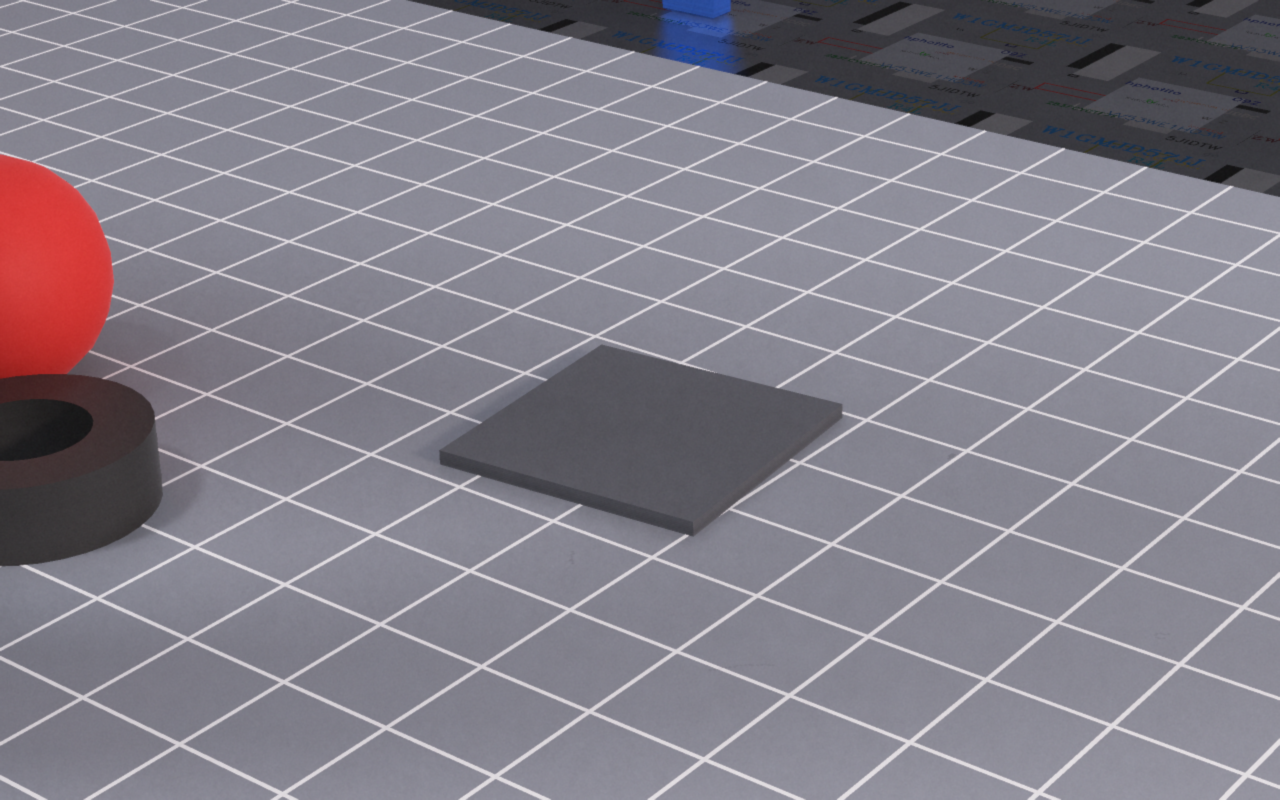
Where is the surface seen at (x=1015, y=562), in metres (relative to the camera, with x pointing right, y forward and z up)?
(0.082, 0.553, -0.035)

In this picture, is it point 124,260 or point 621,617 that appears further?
point 124,260

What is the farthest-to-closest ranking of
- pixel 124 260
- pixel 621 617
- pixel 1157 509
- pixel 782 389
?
pixel 124 260 → pixel 782 389 → pixel 1157 509 → pixel 621 617

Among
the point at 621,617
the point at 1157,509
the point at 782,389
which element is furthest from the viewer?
the point at 782,389

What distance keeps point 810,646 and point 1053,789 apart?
6.8cm

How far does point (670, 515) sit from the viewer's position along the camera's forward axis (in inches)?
22.33

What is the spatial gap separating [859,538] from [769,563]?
0.076 ft

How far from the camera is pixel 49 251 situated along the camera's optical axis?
60.9 centimetres

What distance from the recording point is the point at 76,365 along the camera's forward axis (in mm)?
655

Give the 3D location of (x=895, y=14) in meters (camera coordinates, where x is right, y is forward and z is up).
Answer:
(0.337, 3.344, 0.508)

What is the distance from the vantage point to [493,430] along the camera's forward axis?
0.608 metres

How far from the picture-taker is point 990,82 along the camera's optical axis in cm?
308.6

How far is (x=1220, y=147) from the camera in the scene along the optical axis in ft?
9.402

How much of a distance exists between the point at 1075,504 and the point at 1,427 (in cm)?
24.9

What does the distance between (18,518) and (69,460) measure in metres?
0.018

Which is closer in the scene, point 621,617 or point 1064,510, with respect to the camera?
point 621,617

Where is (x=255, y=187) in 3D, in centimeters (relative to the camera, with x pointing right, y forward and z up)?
(-11.7, 77.0, 6.4)

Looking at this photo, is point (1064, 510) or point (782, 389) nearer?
point (1064, 510)

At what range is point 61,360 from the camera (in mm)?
622

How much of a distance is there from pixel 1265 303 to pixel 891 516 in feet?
0.527

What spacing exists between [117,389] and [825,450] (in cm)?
16.8

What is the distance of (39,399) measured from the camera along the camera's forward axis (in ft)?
1.943

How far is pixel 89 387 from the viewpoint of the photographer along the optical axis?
0.597 meters
